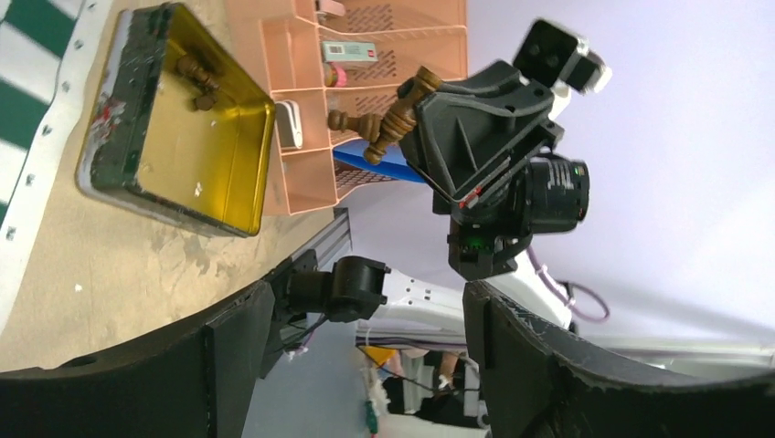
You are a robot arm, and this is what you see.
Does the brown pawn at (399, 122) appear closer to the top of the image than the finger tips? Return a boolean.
true
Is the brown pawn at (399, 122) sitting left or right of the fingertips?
right
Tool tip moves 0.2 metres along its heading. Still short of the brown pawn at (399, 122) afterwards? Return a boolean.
false
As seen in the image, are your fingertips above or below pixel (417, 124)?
below
